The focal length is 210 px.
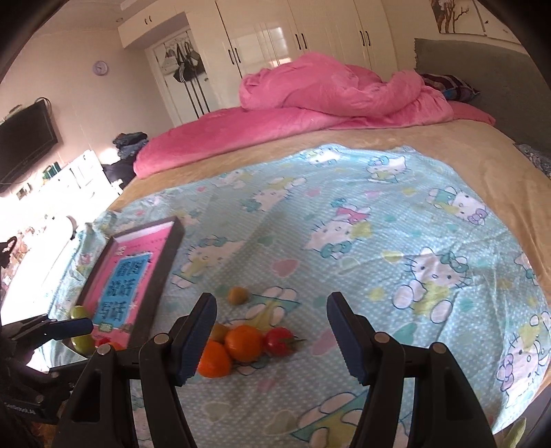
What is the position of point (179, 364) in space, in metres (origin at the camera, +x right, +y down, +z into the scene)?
(-0.035, 0.046, 0.064)

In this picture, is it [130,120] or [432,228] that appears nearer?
[432,228]

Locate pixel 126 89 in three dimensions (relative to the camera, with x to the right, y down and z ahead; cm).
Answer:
(-186.5, -192.4, 166.5)

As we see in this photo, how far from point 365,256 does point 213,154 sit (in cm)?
66.8

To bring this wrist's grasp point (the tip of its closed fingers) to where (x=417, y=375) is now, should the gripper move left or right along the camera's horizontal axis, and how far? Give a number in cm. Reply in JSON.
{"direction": "right", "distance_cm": 5.7}

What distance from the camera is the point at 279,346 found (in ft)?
0.62

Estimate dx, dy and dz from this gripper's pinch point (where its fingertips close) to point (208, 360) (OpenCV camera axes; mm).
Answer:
(-67, 84, 52)

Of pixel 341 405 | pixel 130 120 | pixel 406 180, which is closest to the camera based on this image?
pixel 341 405

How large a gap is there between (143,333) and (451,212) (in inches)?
20.00

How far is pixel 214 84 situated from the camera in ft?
6.66

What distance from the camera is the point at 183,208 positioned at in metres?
0.47

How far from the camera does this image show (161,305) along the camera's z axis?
277 mm

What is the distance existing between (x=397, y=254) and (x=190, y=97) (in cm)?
351.4

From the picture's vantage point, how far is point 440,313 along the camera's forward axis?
168mm

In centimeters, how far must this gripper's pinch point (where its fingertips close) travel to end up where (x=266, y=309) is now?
12.3

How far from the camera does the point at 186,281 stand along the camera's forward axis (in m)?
0.30

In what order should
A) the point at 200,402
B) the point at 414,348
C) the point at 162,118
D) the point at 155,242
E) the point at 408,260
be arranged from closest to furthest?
1. the point at 414,348
2. the point at 200,402
3. the point at 408,260
4. the point at 155,242
5. the point at 162,118

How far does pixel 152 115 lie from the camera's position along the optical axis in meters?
2.27

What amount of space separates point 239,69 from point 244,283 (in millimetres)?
2662

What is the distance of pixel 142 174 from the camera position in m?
0.81

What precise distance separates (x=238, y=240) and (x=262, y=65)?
257.0 centimetres

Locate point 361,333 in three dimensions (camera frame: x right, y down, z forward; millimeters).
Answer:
(37, 39, 78)

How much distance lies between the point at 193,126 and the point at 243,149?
0.38 meters

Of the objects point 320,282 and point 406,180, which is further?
point 406,180

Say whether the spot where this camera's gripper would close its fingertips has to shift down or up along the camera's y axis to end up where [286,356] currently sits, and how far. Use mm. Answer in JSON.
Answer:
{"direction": "down", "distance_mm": 81}

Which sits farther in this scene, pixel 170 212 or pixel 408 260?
pixel 170 212

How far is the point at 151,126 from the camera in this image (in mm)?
2256
